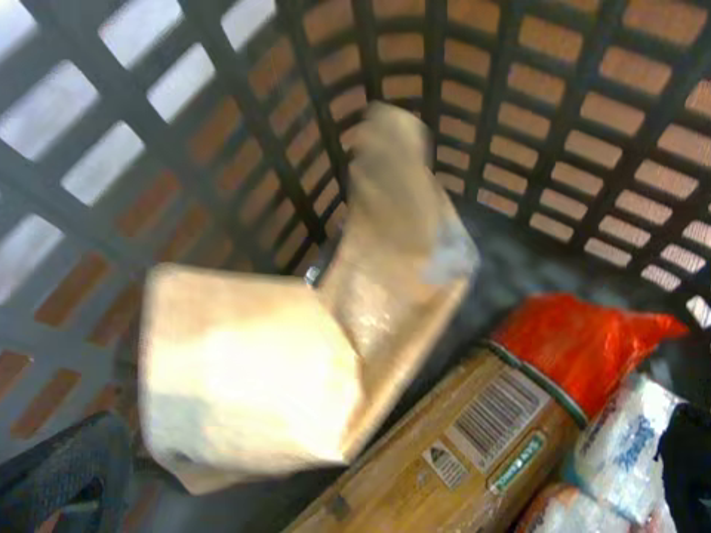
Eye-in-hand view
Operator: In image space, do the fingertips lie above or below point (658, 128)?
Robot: below
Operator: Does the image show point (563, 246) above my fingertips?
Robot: yes
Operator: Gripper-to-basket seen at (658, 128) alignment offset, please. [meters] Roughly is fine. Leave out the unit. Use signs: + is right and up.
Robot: [0.10, 0.04]
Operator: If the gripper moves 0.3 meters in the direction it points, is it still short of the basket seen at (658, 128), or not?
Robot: no
